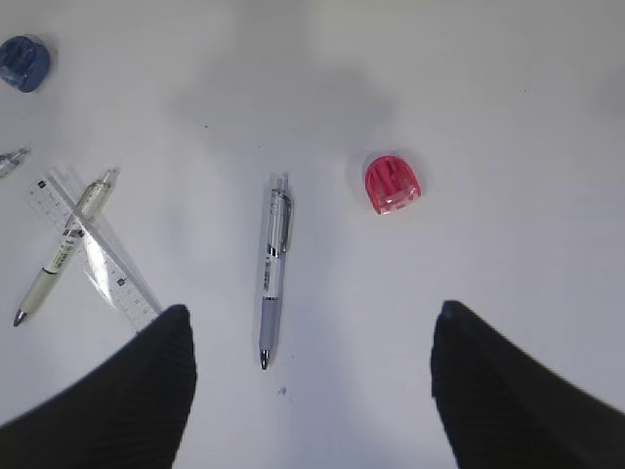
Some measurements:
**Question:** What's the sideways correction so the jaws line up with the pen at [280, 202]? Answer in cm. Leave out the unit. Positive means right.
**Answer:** -1.8

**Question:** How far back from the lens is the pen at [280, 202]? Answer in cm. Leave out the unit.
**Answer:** 36.9

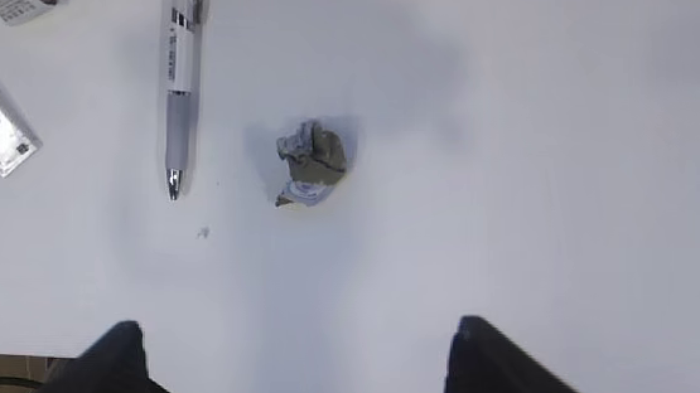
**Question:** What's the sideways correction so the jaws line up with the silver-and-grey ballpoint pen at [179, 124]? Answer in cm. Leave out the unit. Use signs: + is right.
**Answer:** -5.4

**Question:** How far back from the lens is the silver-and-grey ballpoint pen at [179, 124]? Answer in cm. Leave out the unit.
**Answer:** 31.5

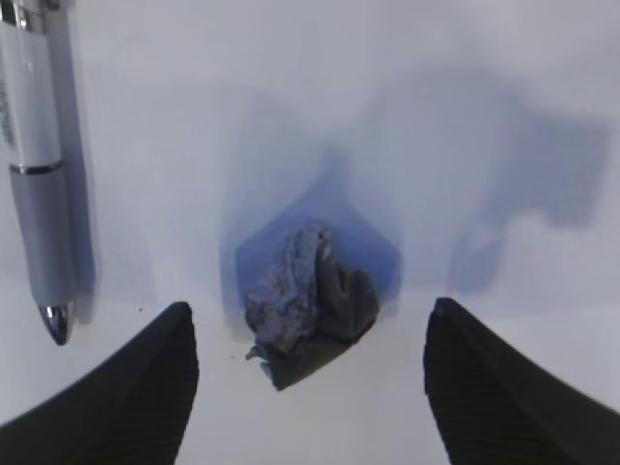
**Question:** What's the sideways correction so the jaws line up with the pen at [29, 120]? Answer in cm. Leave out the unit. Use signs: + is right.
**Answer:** -6.3

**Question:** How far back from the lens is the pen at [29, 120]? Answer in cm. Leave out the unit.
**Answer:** 10.9

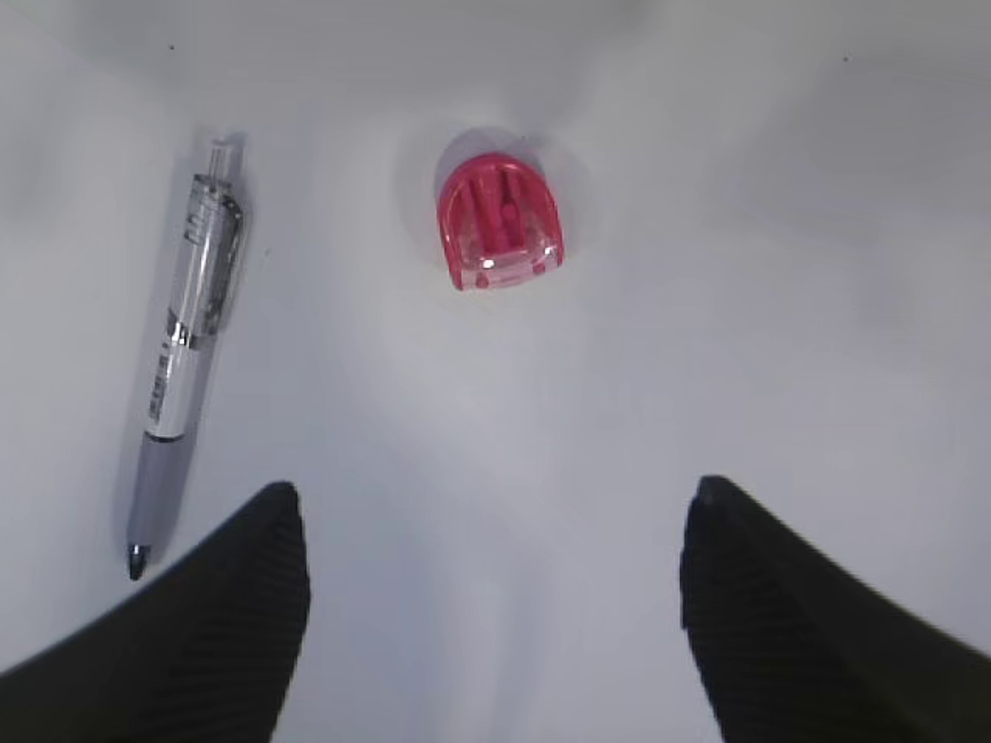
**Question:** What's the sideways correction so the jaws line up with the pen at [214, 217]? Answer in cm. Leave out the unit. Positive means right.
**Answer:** -8.0

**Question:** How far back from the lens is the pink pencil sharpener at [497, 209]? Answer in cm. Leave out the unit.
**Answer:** 22.8

